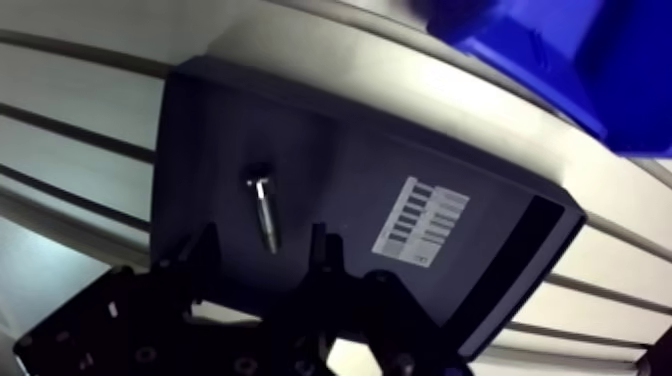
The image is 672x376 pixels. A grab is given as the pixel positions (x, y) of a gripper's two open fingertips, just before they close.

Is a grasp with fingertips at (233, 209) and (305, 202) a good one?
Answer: Yes

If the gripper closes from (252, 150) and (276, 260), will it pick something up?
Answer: Yes

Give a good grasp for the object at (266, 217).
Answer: [[236, 212], [301, 206]]

